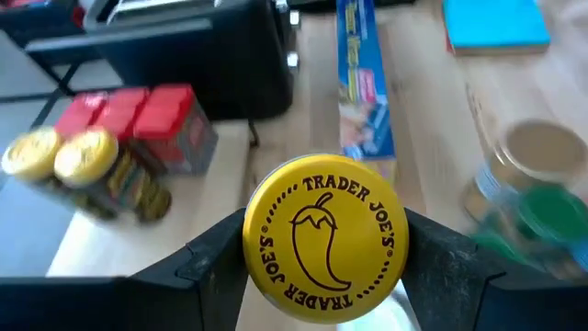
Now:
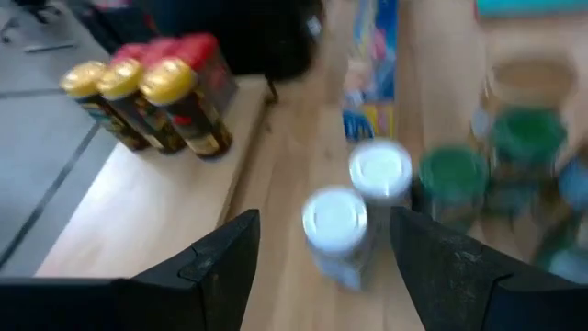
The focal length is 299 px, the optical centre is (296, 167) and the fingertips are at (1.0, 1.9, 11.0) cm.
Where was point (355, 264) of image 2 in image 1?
out of view
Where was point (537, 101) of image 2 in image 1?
[555, 176]
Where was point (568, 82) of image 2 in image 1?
[580, 154]
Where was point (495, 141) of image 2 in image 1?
[513, 214]
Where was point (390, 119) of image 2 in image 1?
[393, 174]
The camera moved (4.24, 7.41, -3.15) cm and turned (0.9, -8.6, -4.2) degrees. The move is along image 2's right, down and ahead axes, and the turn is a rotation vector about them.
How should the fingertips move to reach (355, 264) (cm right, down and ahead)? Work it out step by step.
Match in image 1: out of view, so can't triangulate
Depth ≈ 21.6 cm
Right of the camera = (x - centre x) × depth / focal length = (355 - 296) × 21.6 / 299 = 4.3 cm
Down from the camera = (y - centre y) × depth / focal length = (264 - 167) × 21.6 / 299 = 7.0 cm
From the fingertips = (right, down, depth) - fingertips = (4.3, 7.0, 21.6) - (1.0, 1.9, 11.0) = (3.3, 5.1, 10.6) cm
Would the fingertips close on that exact spot? no
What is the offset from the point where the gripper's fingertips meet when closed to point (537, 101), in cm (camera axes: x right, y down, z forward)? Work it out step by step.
Match in image 1: (555, 176)
Lens distortion: small
Without the rotation = (555, 176) rotated by (-0.9, 8.6, 4.2) degrees = (645, 206)
Disparity in x = 645 - 537 = 108 px
Pixels from centre = 645 - 296 = 349 px
Depth = (focal length × move right - pixels from centre × move ahead) / disparity = (299 × 4.24 - 349 × (-3.15)) / 108 = (1267.76 - (-1099.35)) / 108 = 2367.11 / 108 = 21.9 cm
Right of the camera ≈ 17.9 cm
Down from the camera ≈ -4.9 cm
From the fingertips = (right, down, depth) - fingertips = (17.9, -4.9, 21.9) - (1.0, 1.9, 11.0) = (16.9, -6.8, 10.9) cm
Would the fingertips close on that exact spot? no
